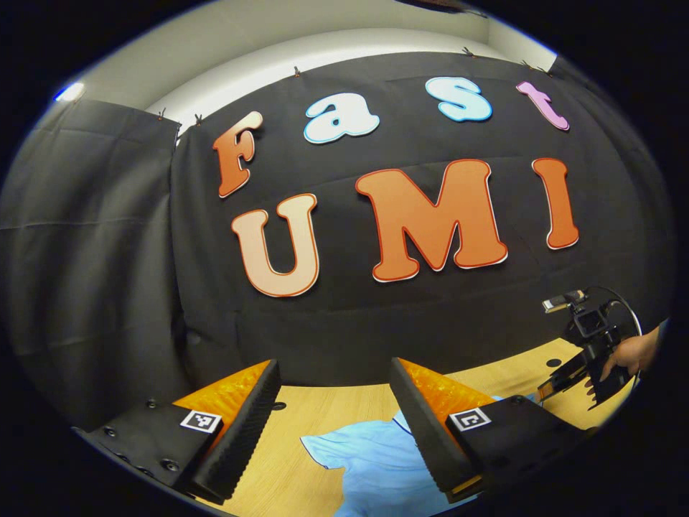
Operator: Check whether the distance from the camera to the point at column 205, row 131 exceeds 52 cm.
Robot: yes
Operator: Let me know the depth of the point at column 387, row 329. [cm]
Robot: 61.6 cm
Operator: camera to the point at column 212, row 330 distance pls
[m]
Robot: 0.697 m
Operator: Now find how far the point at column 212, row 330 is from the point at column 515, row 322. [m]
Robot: 1.024 m
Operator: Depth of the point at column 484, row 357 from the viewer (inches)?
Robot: 22.7 in
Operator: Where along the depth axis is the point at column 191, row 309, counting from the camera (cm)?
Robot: 69.3 cm
